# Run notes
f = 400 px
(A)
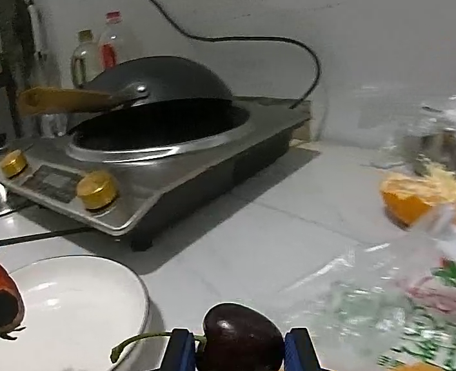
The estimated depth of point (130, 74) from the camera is 59 cm.
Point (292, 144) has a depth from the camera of 72 cm.
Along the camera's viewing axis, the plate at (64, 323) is 31 cm out.
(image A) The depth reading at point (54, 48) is 103 cm.
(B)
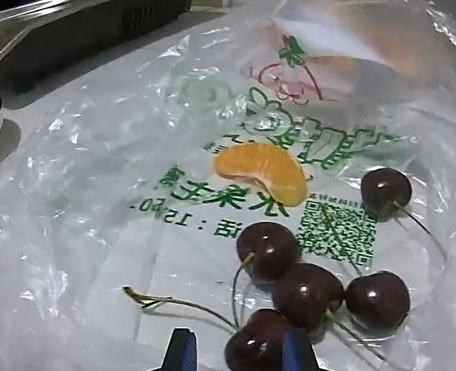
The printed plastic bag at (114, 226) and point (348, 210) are 13 cm apart.
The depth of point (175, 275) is 18 cm.
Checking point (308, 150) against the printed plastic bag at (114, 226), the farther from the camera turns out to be point (308, 150).
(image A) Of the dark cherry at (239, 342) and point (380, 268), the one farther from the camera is point (380, 268).
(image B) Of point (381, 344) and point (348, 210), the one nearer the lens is point (381, 344).
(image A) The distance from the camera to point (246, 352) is 11 cm.
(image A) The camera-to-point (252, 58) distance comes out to 75 cm.
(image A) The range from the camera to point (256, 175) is 60 cm.
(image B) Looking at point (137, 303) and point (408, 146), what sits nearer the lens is point (137, 303).
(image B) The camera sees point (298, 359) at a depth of 10 cm.
